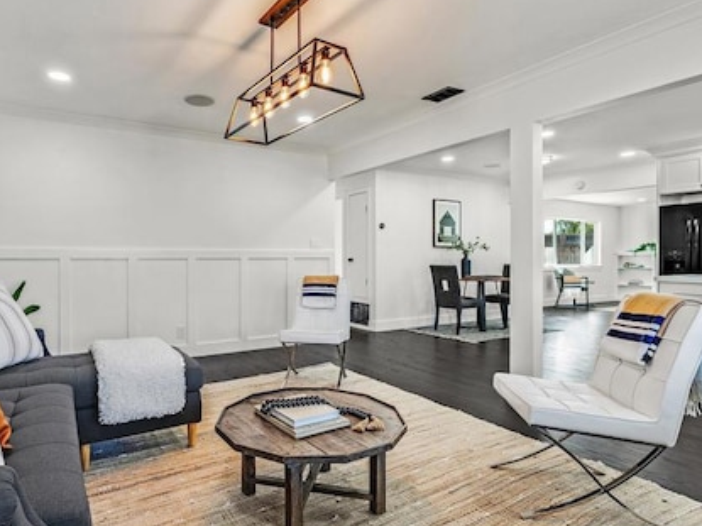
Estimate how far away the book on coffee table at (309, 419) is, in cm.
189.5
